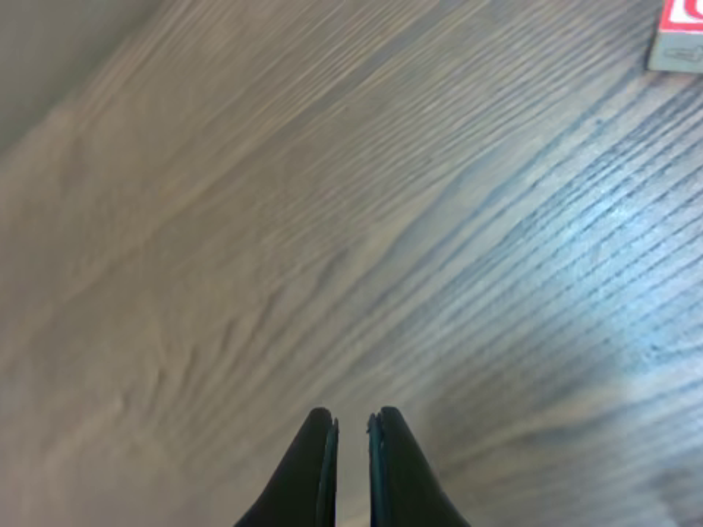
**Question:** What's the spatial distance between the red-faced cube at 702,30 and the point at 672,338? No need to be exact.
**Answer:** 5 inches

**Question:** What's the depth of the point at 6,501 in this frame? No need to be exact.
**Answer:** 14 inches

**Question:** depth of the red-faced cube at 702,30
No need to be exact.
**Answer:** 7 inches

